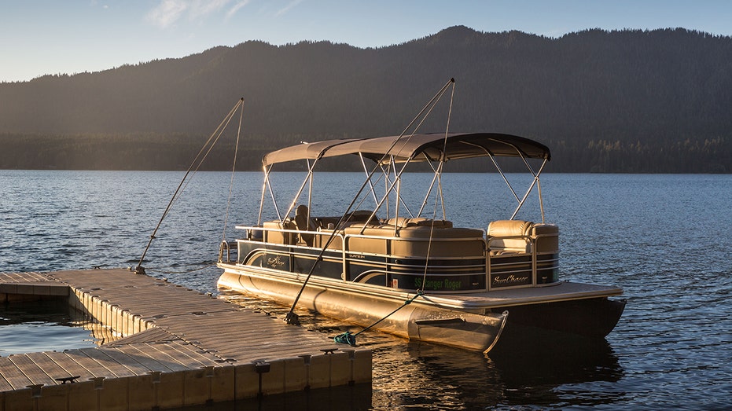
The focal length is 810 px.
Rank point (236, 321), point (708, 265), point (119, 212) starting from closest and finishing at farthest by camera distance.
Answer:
1. point (236, 321)
2. point (708, 265)
3. point (119, 212)

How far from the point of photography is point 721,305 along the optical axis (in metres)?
20.0

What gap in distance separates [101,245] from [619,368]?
29.7 metres

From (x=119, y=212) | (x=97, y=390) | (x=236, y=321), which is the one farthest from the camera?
(x=119, y=212)

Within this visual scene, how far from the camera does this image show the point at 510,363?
13.4 m

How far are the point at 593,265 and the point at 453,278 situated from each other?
16.7m

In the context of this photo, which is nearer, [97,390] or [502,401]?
[97,390]

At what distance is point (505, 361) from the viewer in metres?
13.4

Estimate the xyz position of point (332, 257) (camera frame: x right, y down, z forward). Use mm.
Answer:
(-667, 1049, 16312)

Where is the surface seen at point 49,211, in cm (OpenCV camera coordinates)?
(-2532, 44, 6450)

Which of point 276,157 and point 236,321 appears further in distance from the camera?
point 276,157

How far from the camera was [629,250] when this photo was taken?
34875 mm

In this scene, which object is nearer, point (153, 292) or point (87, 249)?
point (153, 292)

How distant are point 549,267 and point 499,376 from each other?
309 centimetres

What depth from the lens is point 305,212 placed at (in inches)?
720

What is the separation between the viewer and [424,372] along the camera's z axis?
41.7ft

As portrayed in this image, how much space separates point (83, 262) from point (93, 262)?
1.96 feet

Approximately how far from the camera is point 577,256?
32.1 metres

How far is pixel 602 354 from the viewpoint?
14352mm

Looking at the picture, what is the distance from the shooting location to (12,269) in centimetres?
2831

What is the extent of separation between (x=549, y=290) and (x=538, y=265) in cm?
58

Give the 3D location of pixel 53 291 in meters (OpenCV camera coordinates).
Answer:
(-7.11, 1.96, 18.33)

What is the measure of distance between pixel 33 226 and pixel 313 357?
40.7 m
